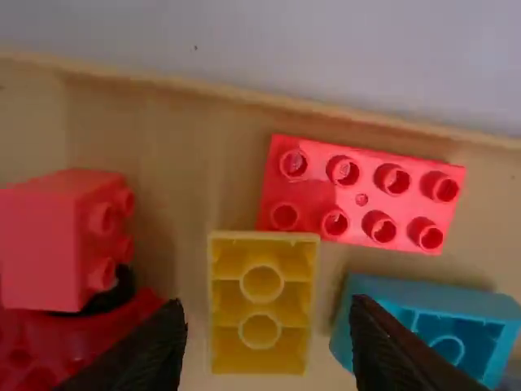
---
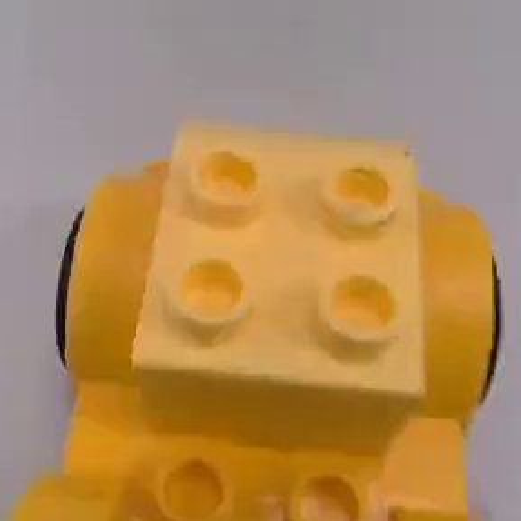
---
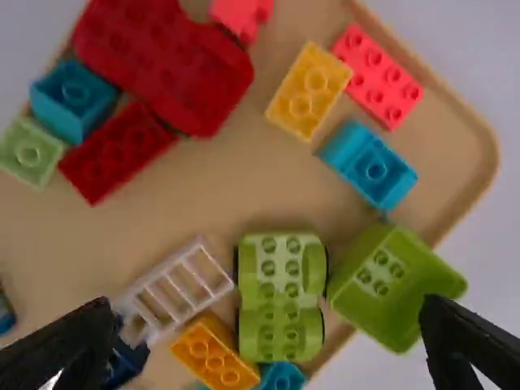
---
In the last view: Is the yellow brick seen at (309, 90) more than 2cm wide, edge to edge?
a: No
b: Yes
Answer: b
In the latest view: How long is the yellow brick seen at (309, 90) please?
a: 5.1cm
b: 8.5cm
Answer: a
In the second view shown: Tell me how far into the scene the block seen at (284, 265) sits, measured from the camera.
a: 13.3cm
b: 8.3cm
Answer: b
